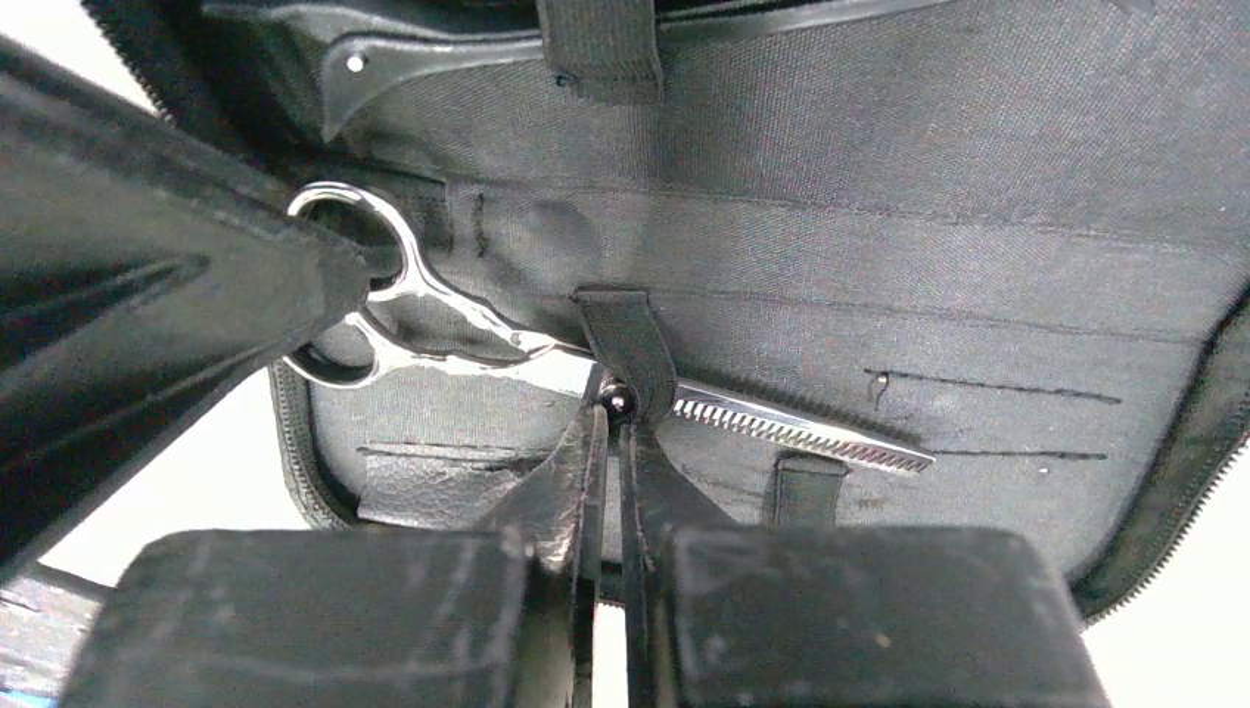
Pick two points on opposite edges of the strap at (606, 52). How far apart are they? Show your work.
Actual span: about 1.6 cm
Edge pixels: (544, 52), (656, 52)
Span in the image = 656 - 544 = 112 px
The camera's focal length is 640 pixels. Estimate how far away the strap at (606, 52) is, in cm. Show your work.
Distance from the camera = focal length * actual span / span in the image = 640 * 1.6 / 112 = 9.1 cm
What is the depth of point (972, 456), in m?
0.150
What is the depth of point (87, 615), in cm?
21.0
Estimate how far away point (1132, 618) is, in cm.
16.1
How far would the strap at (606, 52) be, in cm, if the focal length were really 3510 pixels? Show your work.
Distance from the camera = focal length * actual span / span in the image = 3510 * 1.6 / 112 = 50.1 cm
